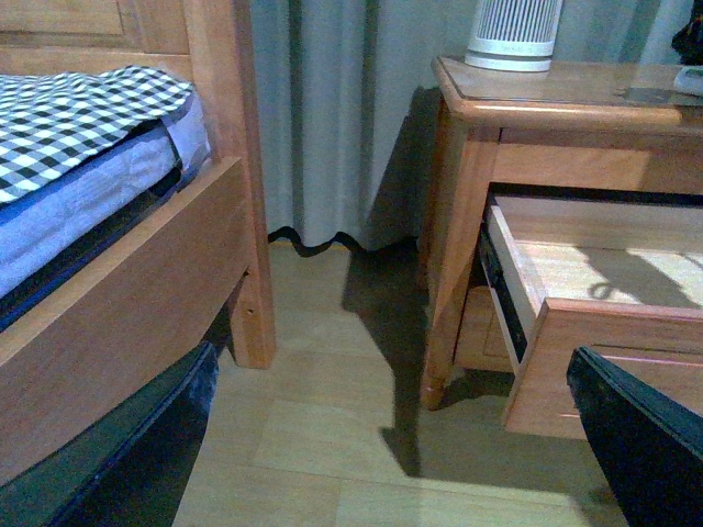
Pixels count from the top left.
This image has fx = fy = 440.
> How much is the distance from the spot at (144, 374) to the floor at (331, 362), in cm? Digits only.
45.9
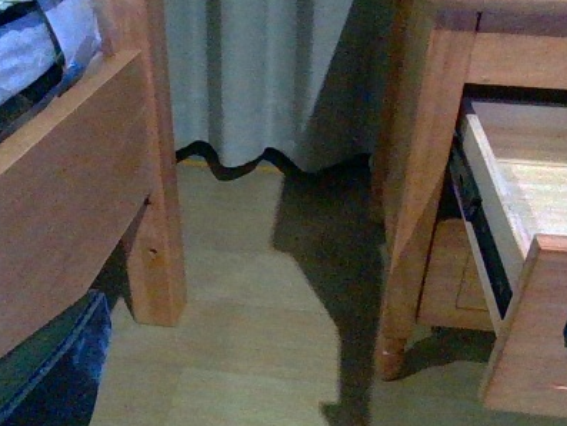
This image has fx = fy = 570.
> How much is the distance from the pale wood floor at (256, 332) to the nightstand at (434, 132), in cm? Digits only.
39.7
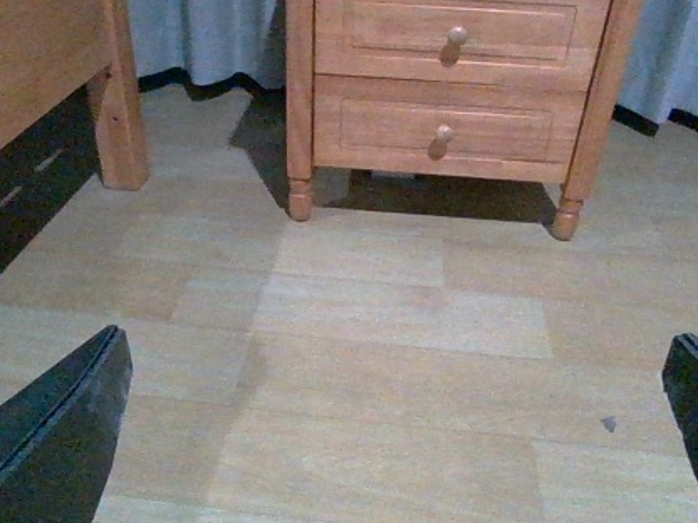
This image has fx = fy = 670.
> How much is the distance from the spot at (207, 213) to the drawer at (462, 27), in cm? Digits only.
48.3
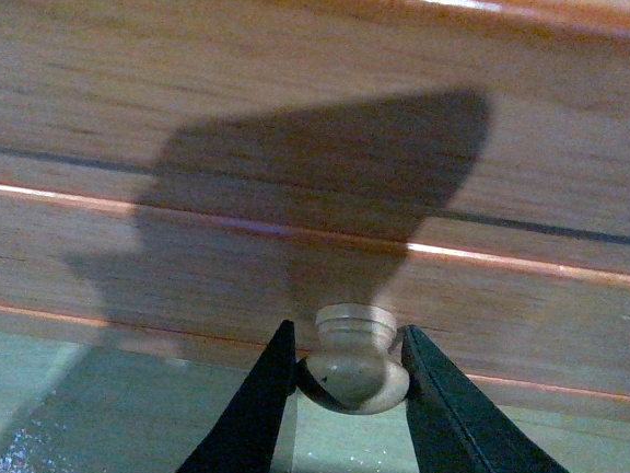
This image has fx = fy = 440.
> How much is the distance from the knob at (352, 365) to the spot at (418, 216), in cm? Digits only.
3.4
